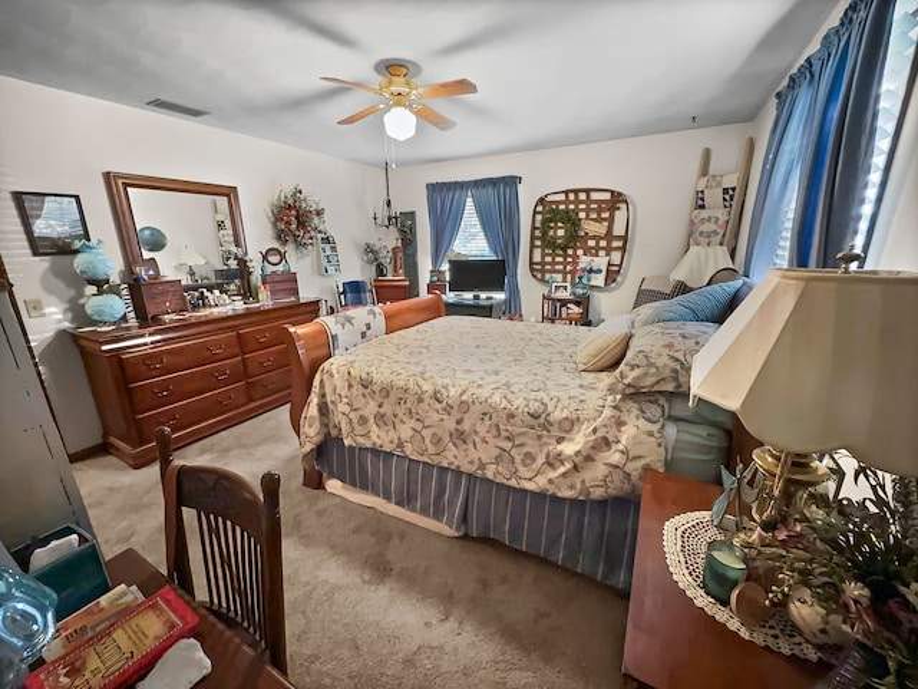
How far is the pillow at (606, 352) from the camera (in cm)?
175.7
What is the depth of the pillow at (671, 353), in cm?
136.1
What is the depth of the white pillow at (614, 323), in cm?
199.3
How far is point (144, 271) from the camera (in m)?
2.73
